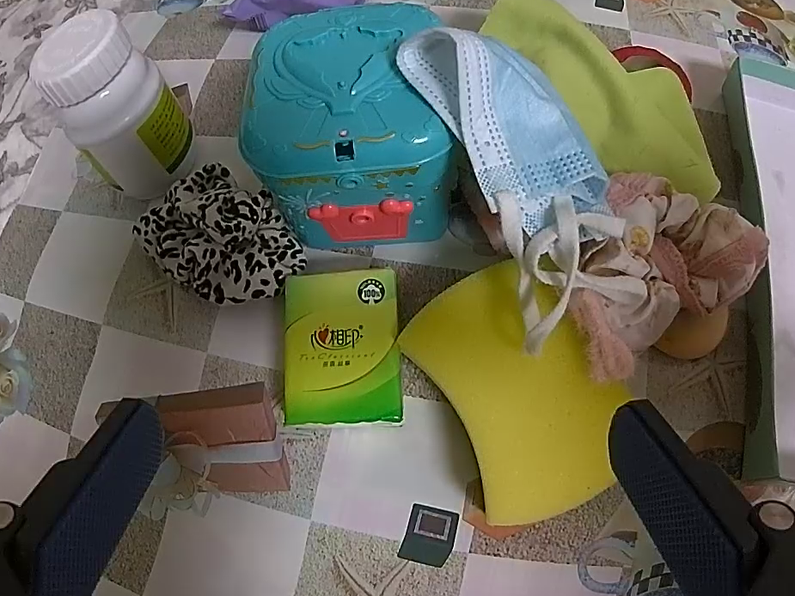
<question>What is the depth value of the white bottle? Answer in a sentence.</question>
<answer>The camera is 22.2 cm from the white bottle.</answer>
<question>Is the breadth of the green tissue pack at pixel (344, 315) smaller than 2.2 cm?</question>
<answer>no</answer>
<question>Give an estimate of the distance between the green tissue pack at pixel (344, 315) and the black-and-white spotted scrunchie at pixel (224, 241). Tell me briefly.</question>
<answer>Roughly 6.3 cm in a straight line.</answer>
